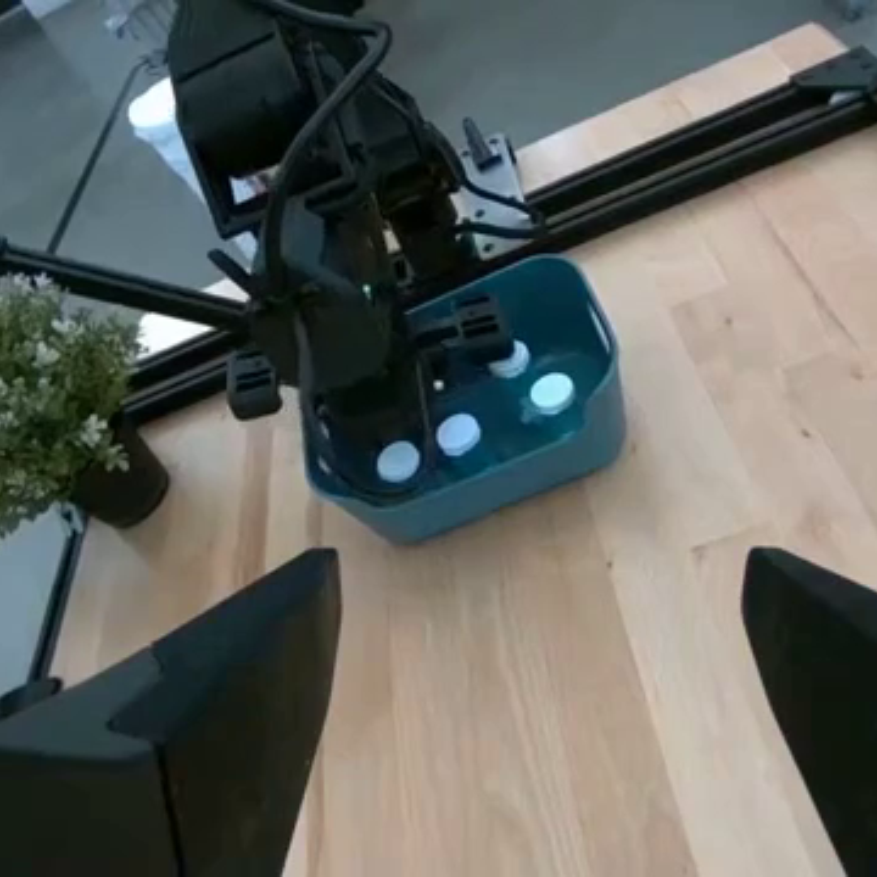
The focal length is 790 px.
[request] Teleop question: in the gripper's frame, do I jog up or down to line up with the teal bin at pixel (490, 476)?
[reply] down
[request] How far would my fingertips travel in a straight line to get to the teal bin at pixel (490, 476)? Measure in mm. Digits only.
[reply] 360
